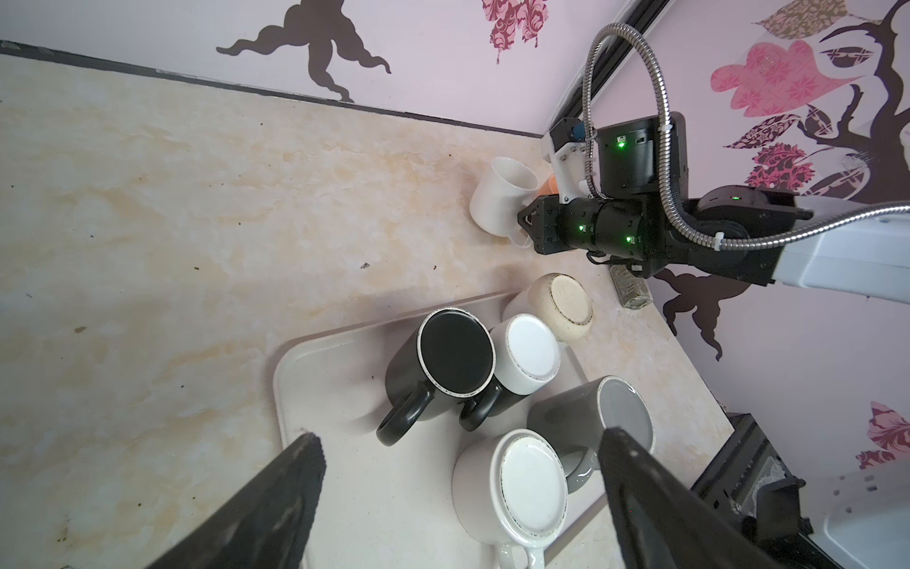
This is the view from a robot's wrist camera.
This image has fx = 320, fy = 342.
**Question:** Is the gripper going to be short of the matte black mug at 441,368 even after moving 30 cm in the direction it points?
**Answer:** no

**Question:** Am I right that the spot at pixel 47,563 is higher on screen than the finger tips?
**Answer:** no

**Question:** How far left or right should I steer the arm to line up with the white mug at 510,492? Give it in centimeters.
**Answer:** right 4 cm

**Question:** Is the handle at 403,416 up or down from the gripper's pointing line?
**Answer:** down

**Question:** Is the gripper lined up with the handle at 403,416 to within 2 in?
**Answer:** no

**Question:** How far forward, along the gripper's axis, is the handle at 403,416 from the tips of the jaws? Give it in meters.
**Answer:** 0.12 m

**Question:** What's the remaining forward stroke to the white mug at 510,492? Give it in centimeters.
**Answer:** 10 cm

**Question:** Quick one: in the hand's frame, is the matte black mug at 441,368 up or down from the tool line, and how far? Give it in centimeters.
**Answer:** down 11 cm

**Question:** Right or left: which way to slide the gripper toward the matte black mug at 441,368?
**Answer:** left

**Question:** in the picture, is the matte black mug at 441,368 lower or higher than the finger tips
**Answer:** higher

